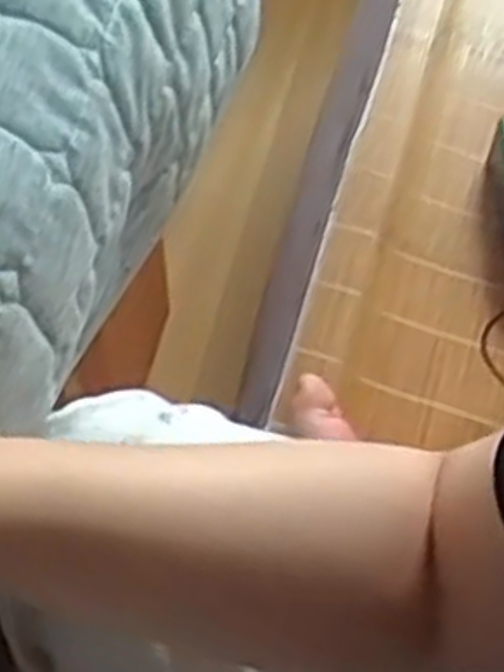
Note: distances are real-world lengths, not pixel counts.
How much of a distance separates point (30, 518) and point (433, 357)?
0.499m

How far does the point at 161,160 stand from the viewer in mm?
670

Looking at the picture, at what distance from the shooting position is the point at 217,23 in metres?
0.715

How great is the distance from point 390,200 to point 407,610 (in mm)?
497

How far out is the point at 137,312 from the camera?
1036mm

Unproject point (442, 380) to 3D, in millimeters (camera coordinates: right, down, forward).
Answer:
(141, 32, 837)

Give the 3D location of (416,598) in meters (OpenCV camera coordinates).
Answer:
(0.067, 0.105, 0.463)

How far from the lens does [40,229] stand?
1.690 ft

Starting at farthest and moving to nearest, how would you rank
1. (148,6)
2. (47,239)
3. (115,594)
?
(148,6), (47,239), (115,594)

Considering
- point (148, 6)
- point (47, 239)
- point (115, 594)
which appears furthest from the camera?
point (148, 6)

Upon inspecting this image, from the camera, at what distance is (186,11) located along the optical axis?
65.9 cm

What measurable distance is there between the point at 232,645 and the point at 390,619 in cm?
6.4

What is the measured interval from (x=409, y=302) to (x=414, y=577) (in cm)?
43.1

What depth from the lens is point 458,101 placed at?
97.8 centimetres

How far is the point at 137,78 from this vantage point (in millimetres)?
602

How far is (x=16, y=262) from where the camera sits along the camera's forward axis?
50.6 centimetres

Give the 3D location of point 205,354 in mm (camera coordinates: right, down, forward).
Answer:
(-44, 17, 1093)

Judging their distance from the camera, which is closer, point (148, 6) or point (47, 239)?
point (47, 239)

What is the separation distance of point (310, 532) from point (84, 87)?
9.65 inches

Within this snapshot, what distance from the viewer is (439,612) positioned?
18.34 inches

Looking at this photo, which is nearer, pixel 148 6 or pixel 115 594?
pixel 115 594

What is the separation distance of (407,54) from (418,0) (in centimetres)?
5.8
